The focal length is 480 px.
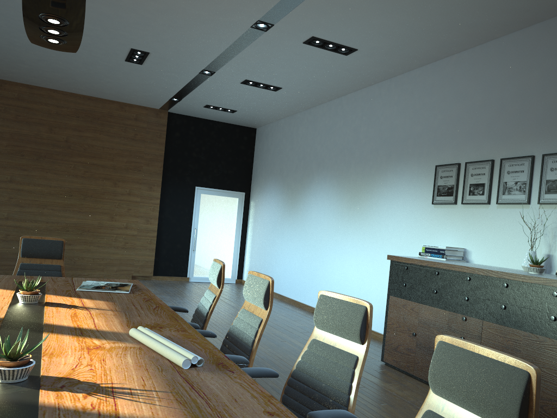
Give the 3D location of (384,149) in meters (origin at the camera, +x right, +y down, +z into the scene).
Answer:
(1.53, -1.18, 6.93)

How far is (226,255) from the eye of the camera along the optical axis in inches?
446

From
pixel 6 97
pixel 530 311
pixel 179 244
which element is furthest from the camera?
pixel 179 244

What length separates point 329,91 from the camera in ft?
25.9

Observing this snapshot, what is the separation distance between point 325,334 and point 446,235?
12.1 feet

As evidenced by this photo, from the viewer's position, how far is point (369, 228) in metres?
7.11

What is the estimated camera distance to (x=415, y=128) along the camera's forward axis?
6.38 metres

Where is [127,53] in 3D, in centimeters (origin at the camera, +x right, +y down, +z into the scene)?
(-219, -256, 695)

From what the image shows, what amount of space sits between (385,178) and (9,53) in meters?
6.07

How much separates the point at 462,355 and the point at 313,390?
1.01 meters

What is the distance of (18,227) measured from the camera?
935 cm

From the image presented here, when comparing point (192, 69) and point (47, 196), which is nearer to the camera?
point (192, 69)

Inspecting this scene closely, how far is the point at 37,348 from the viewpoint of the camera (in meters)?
2.14

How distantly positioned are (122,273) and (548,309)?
8.45 metres

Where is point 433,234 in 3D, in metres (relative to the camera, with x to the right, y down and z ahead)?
(1.90, 0.04, 5.92)

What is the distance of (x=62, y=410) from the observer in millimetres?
1506

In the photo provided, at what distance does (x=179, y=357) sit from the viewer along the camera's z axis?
6.78ft

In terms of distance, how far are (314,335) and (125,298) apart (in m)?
1.66

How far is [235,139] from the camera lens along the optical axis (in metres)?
11.3

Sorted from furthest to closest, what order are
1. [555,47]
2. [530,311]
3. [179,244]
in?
[179,244], [555,47], [530,311]

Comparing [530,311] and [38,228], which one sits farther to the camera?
[38,228]

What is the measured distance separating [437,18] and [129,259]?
7.70 metres

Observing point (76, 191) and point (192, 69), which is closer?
point (192, 69)
